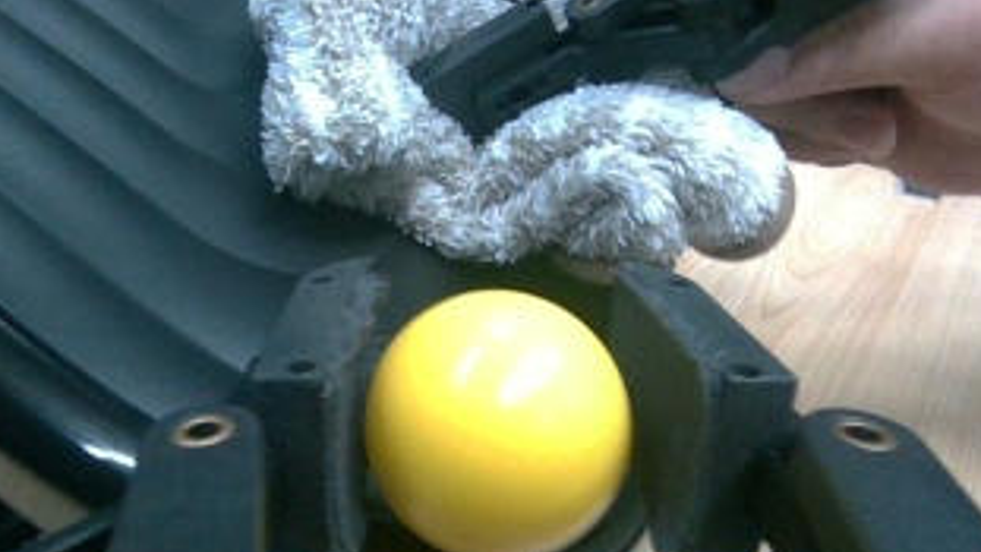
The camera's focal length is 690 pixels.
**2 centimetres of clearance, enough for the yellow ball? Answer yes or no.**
No.

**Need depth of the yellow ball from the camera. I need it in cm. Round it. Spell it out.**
Seven centimetres.

